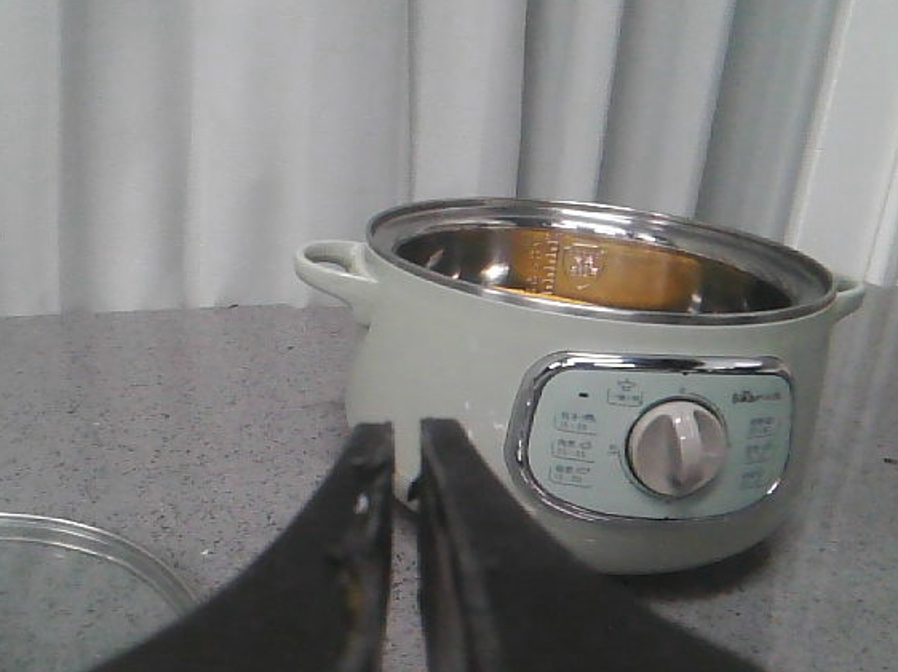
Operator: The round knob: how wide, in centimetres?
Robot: 4.0 cm
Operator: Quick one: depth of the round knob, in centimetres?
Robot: 31.4 cm
